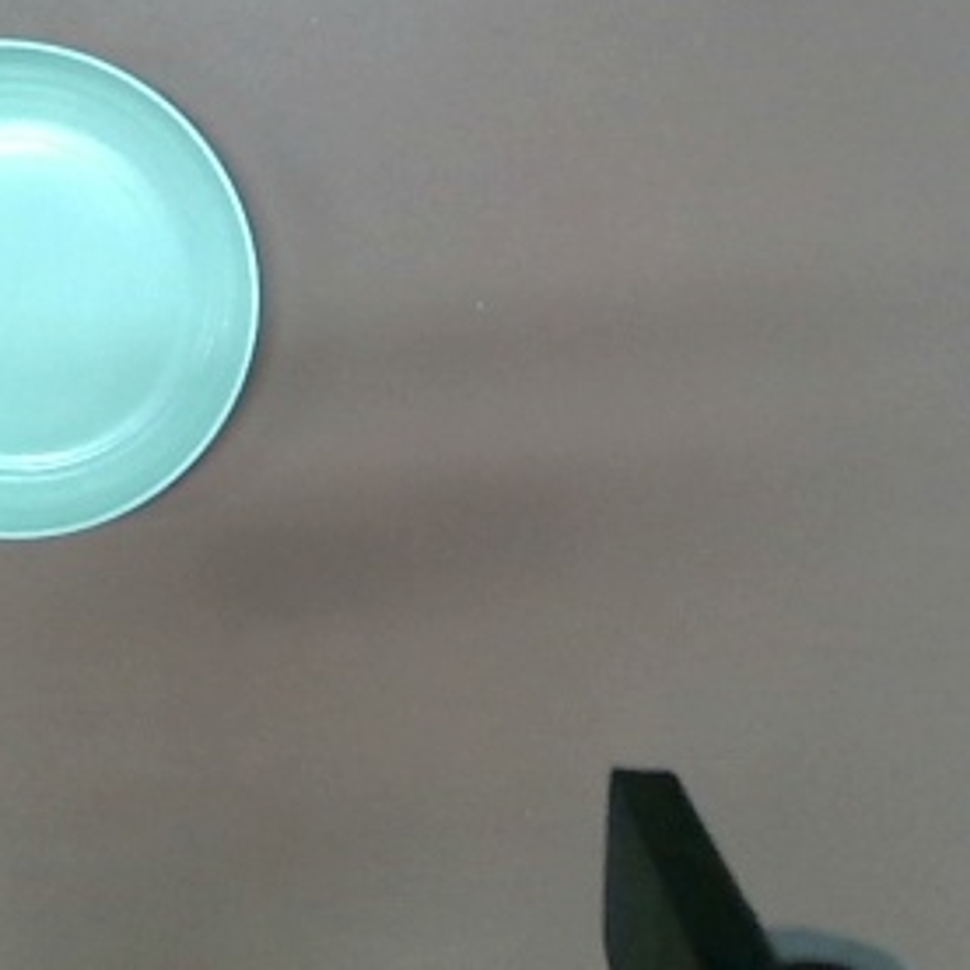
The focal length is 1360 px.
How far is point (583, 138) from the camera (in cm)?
55.0
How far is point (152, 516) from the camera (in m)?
0.571
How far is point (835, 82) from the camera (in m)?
0.547
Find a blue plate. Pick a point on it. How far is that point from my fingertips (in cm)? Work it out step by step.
Where the fingertips would meet: at (220, 796), depth ≈ 16.4 cm
Blue plate: at (8, 288), depth ≈ 55.3 cm
Forward = object depth − fingertip depth = 55.3 − 16.4 = 38.9 cm
Right of the fingertips ≈ -11.2 cm
Down from the fingertips ≈ -6.6 cm
Total distance = √(forward² + right² + down²) = √(38.9² + (-11.2)² + (-6.6)²) = 41.0 cm
